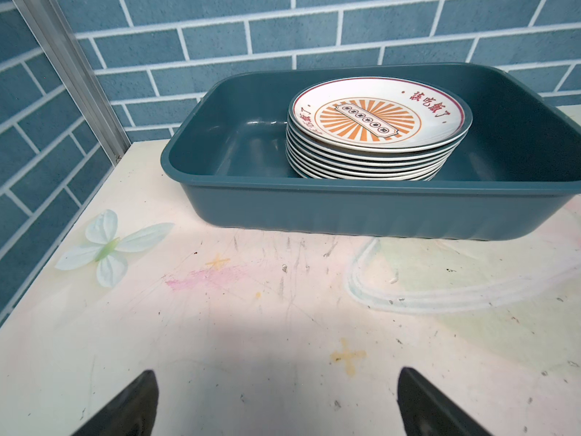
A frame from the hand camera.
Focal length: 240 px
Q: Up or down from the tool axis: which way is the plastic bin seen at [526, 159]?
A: You'd move up.
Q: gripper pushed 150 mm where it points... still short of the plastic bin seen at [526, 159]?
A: yep
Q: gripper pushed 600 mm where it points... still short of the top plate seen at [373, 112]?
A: nope
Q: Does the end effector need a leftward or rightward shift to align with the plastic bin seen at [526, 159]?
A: My answer: right.
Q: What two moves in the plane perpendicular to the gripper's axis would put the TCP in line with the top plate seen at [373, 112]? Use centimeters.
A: Move 11.8 cm to the right and 8.2 cm up.
